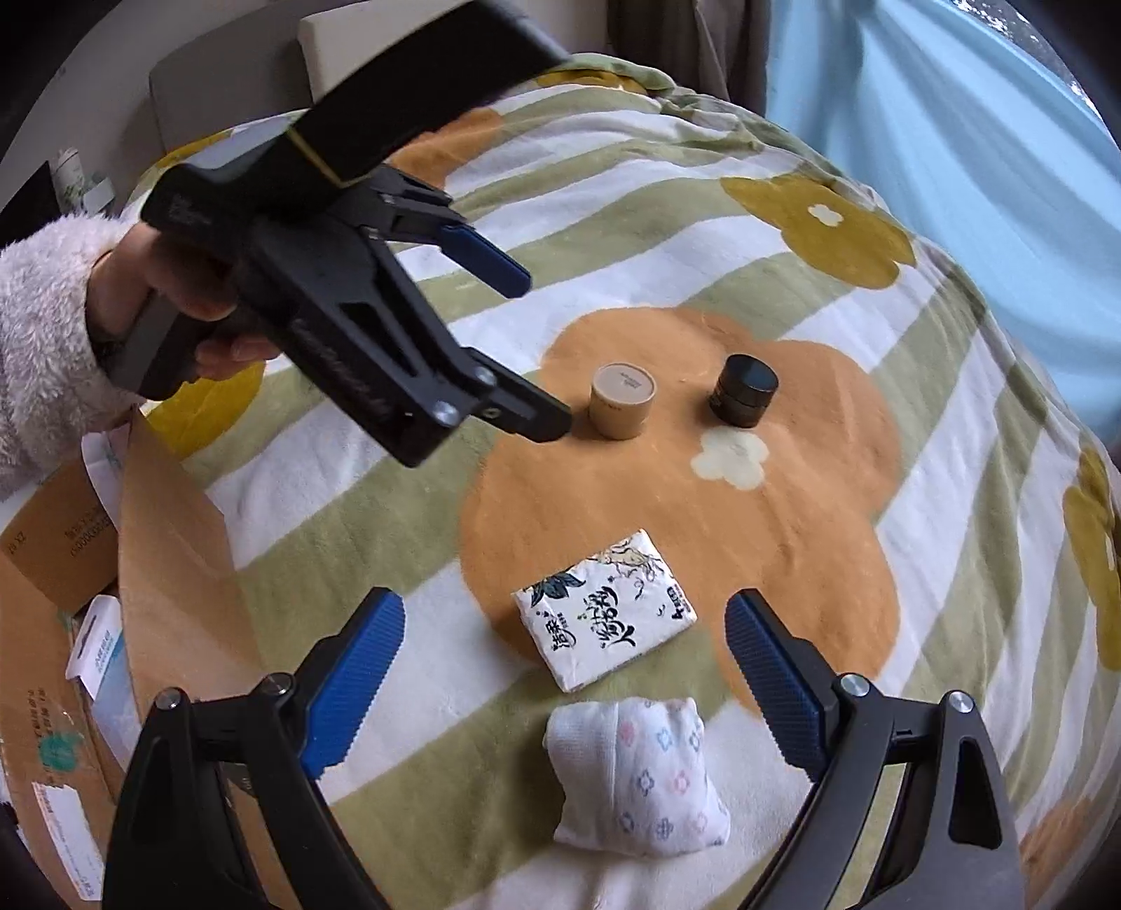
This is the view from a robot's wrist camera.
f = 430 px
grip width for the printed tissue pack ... 0.06 metres
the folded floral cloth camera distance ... 0.12 metres
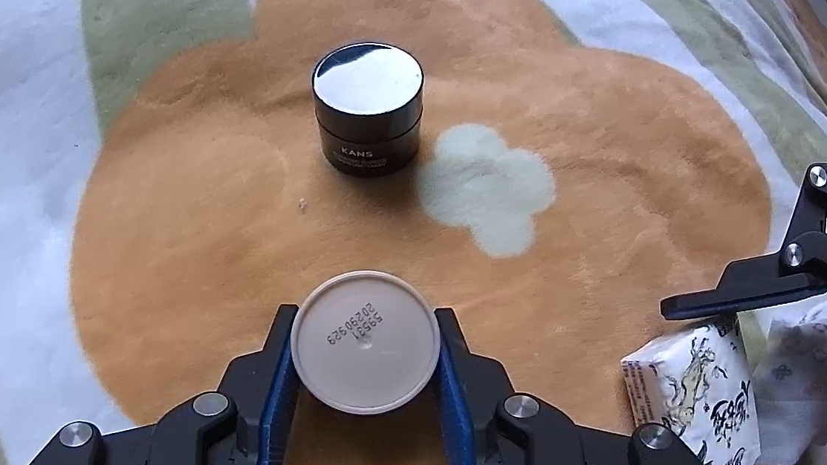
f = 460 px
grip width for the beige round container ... 0.03 metres
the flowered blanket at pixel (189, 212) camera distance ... 0.14 metres
